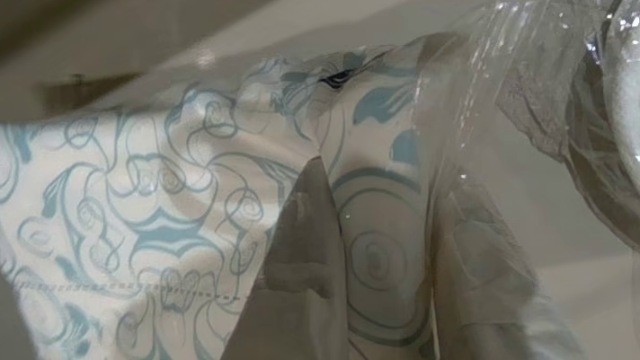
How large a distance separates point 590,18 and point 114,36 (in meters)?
0.168

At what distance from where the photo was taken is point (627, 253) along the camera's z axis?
0.183m

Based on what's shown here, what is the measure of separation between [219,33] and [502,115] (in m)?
0.105

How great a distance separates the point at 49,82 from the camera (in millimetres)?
240

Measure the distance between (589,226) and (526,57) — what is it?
58mm

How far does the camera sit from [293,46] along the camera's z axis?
0.211 meters

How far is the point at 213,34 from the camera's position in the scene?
0.713 feet

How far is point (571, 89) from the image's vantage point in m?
0.174

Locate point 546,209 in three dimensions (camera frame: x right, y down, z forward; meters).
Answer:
(0.073, 0.010, 0.188)

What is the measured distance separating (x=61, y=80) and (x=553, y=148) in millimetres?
189

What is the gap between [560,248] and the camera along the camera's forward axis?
0.190 metres

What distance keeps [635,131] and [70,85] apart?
204 mm

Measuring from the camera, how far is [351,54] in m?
0.205

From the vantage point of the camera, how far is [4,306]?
28.0 cm

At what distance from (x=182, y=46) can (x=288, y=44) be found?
0.042 m

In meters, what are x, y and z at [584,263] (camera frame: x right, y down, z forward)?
(0.087, 0.028, 0.188)

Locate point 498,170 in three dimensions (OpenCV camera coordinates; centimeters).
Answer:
(5.9, -0.3, 19.1)

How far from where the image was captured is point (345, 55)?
0.205m
